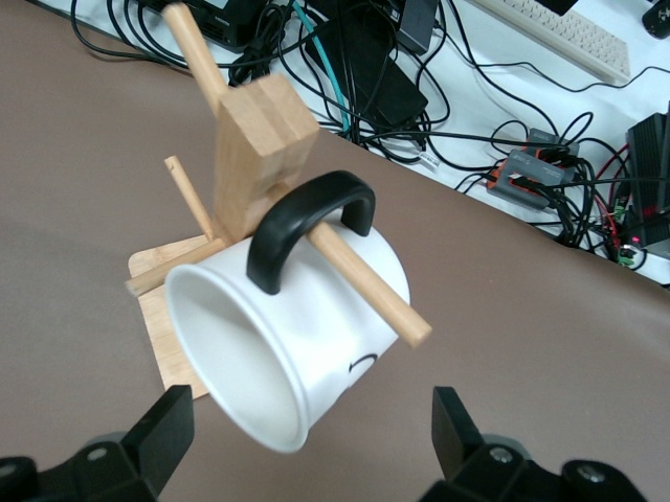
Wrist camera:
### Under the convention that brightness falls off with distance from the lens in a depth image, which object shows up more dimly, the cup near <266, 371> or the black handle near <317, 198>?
The cup

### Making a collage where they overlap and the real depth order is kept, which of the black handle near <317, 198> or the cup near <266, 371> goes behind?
The cup

